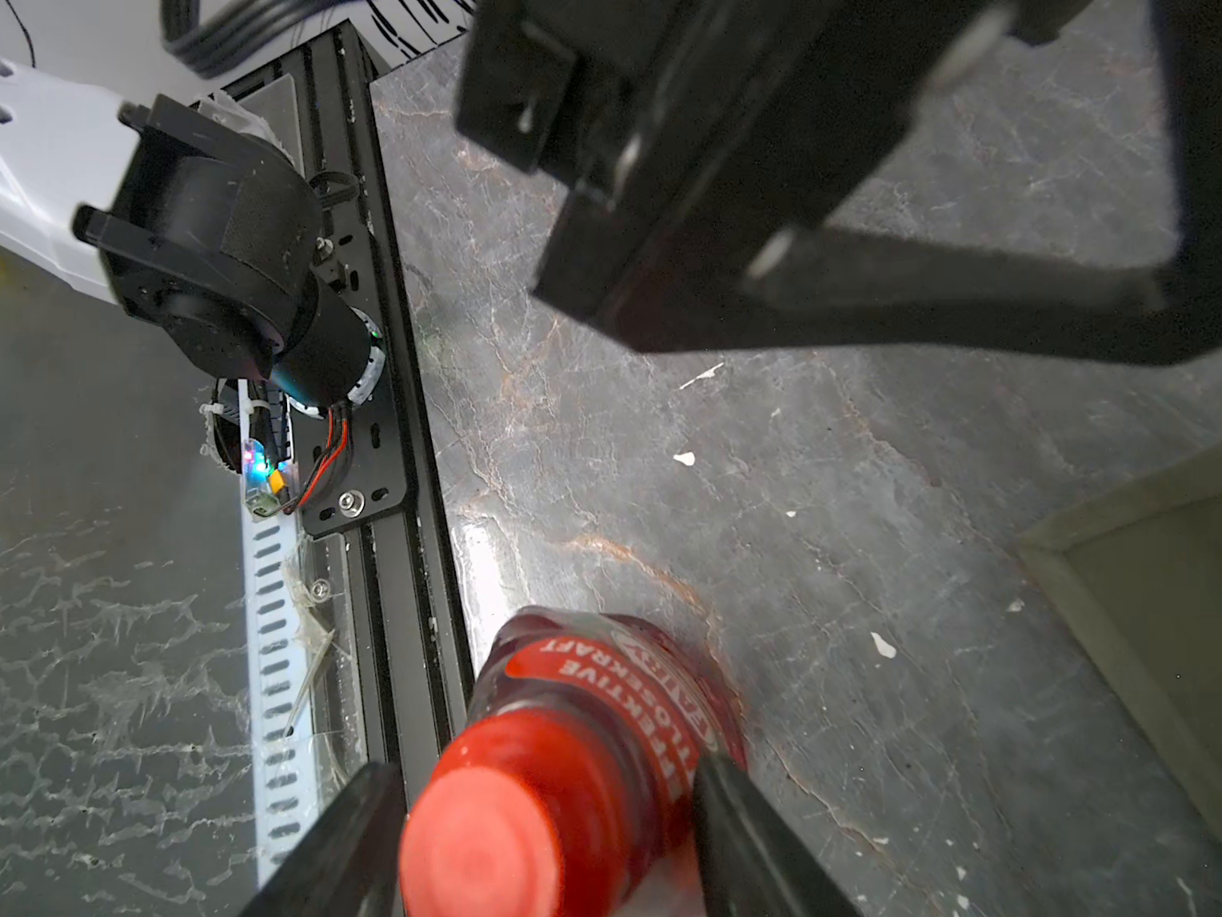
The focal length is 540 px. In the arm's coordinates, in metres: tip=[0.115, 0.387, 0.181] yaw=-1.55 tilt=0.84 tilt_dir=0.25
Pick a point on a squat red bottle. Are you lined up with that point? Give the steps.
Squat red bottle: pixel (624, 688)
Going straight down, the gripper lands at: (547, 783)
Error right in the image ≈ 0.013 m
Error up in the image ≈ 0.015 m
Image right, in the arm's axes = (cos(yaw), sin(yaw)) = (cos(-1.55), sin(-1.55)) = (0.021, -1.000)
Image up, in the arm's axes = (-sin(yaw), cos(yaw)) = (1.000, 0.021)
Move = error right × image right + error up × image up = 0.013 × (0.021, -1.000) + 0.015 × (1.000, 0.021) = (0.015, -0.013) m
Target = tip + move = (0.115, 0.387) + (0.015, -0.013) = (0.130, 0.374) m
Distance to move = √(0.015² + (-0.013)²) = 0.01985 m
Lined up (within 0.02 m)? 0.01985 < 0.02, so yes
